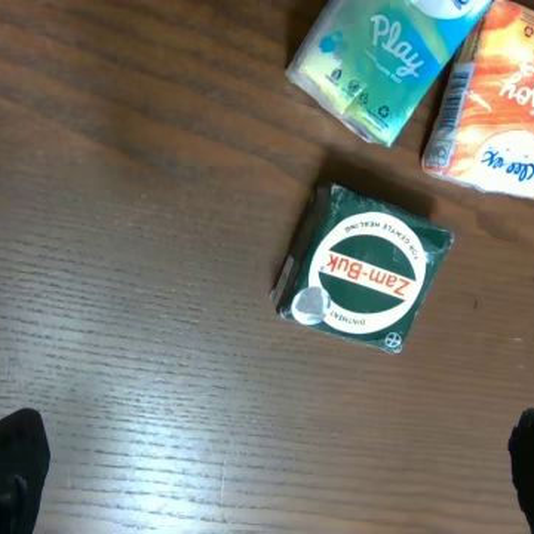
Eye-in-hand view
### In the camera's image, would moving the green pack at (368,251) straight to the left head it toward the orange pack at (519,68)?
No

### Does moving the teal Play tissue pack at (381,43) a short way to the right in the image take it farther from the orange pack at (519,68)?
No

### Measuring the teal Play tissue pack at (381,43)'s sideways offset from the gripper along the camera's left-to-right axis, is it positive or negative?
Positive

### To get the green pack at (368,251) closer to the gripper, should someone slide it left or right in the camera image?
Left

